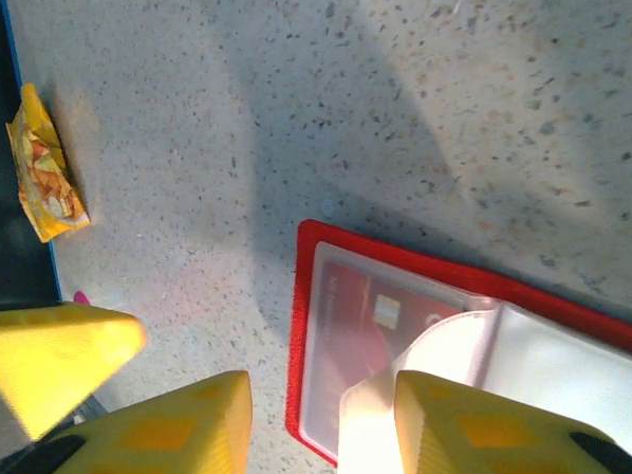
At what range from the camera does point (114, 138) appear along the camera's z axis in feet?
0.99

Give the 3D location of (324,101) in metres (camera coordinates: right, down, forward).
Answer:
(0.003, -0.051, 0.156)

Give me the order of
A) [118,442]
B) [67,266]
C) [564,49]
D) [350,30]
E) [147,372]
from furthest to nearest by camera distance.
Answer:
1. [67,266]
2. [147,372]
3. [350,30]
4. [564,49]
5. [118,442]

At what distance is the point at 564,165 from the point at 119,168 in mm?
293

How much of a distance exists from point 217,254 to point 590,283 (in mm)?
179

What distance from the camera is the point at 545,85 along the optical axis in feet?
0.34

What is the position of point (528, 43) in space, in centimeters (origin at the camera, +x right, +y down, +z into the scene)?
(5.5, -4.9, 10.5)

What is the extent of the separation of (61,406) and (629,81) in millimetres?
224

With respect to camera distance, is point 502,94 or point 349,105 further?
point 349,105

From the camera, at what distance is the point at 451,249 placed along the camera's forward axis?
0.432 ft

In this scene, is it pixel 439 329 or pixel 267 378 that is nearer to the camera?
pixel 439 329

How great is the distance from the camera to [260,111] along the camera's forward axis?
7.20 inches

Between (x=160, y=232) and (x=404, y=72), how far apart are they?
205 millimetres

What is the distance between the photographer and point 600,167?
0.10 meters

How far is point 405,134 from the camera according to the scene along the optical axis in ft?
0.44

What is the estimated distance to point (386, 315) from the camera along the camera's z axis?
0.458ft

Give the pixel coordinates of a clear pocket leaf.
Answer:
(370,403)

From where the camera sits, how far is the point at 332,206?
164 mm
